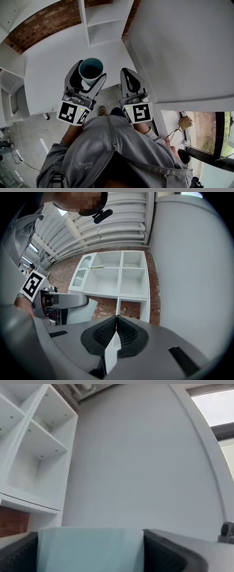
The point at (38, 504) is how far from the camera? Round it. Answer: 16 in
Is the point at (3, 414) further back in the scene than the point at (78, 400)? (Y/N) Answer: N
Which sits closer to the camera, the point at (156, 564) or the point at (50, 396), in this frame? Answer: the point at (156, 564)
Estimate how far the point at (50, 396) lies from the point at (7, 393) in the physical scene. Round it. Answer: 11 in
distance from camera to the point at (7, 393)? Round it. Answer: 18 in
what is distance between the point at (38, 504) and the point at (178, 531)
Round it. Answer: 26 in
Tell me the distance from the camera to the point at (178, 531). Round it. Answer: 24 in
